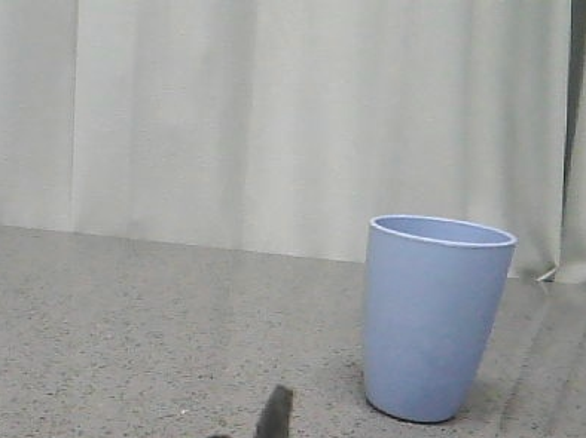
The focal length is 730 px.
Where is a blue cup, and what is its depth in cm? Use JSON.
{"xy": [436, 314], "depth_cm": 37.8}
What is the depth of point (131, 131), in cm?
75.5
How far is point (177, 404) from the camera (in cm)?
40.1
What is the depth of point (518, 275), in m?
0.798
